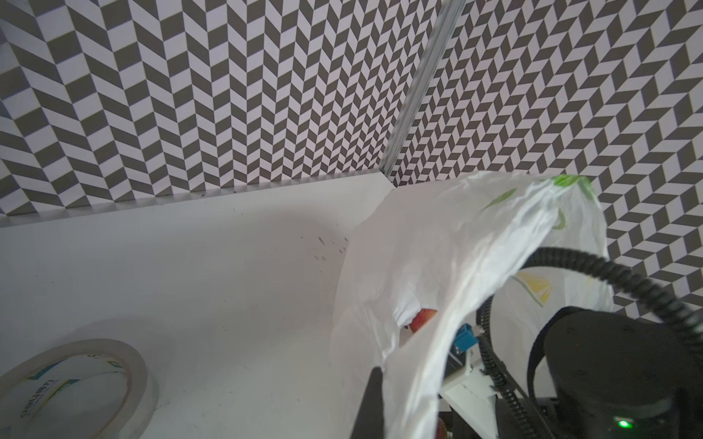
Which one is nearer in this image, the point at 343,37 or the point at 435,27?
the point at 343,37

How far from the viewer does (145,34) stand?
0.959ft

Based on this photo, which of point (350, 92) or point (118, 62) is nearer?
point (118, 62)

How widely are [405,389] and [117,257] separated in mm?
441

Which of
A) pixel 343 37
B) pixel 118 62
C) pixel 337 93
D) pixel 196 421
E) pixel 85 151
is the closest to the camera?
pixel 196 421

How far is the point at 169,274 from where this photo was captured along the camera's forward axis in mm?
341

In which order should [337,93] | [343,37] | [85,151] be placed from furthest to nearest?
[337,93]
[343,37]
[85,151]

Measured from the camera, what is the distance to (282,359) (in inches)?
12.90

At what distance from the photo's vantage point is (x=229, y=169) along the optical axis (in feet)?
1.520

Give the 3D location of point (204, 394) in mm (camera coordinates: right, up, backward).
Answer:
(-193, -166, -276)

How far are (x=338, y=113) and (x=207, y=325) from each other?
0.447 m

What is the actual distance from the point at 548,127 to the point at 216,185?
657 mm

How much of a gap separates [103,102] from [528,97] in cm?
68.5

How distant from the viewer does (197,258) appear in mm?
369

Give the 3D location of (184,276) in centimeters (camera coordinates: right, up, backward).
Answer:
(-27.1, -5.2, -34.6)

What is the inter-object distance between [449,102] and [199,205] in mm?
581

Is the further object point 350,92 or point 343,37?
point 350,92

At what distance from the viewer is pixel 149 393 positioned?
232mm

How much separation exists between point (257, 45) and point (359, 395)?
1.480ft

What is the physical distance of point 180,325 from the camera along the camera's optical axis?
0.308 m

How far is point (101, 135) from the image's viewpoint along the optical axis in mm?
323

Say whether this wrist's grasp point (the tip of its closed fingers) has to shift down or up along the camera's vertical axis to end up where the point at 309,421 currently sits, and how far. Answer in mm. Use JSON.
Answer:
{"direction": "down", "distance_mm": 159}

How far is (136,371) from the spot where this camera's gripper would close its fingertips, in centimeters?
27.4

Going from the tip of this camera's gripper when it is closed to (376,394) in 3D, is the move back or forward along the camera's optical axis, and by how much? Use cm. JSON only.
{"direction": "back", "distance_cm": 1.9}

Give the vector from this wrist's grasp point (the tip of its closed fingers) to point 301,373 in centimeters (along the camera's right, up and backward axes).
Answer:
(-9.7, -11.9, -23.2)

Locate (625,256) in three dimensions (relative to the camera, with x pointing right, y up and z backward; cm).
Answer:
(47.9, -3.2, -46.3)

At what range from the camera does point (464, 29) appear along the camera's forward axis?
53.3 cm
